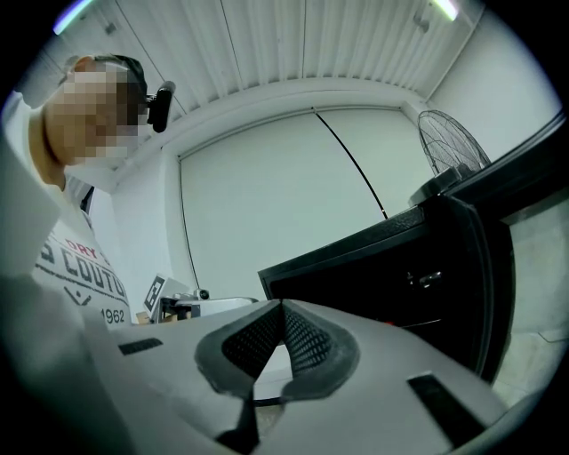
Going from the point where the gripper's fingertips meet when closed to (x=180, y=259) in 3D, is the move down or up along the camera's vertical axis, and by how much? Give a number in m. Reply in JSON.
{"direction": "down", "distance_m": 0.185}

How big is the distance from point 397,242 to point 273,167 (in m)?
1.197

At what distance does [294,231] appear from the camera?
100.7 centimetres

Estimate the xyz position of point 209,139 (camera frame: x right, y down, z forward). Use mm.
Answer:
(-850, -1024, 1240)

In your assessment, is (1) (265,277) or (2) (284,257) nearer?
(1) (265,277)

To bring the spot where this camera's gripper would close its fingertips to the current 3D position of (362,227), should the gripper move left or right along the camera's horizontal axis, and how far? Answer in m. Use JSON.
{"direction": "right", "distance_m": 0.630}

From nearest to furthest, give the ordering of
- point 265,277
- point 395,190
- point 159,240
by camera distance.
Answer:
point 265,277
point 159,240
point 395,190

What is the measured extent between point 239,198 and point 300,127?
3.408ft

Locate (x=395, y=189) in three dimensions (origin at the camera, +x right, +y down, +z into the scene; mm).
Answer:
(1079, -397, 1070)

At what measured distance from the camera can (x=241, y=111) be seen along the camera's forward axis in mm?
1122

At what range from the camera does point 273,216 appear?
1.041 metres

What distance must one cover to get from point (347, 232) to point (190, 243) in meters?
1.303

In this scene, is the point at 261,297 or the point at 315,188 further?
the point at 315,188

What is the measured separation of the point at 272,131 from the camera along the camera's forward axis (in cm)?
126.5

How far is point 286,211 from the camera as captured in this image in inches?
41.17

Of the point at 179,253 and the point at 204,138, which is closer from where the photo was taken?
the point at 179,253

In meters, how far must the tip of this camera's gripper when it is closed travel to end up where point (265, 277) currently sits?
0.212

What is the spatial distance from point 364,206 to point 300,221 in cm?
56.1

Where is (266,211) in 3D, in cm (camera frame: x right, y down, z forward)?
(-14.5, -15.3, 105.4)

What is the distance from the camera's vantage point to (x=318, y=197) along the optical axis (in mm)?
1061

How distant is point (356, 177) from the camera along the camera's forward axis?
1.098 m

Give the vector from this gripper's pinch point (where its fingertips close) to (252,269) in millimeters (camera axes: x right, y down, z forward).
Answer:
(-233, 237, 849)

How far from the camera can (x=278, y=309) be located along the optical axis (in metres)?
0.101

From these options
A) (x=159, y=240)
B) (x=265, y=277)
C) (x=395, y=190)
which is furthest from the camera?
(x=395, y=190)

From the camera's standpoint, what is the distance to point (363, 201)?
1.044 metres

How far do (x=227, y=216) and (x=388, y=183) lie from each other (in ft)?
4.990

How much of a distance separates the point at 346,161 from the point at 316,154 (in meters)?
0.290
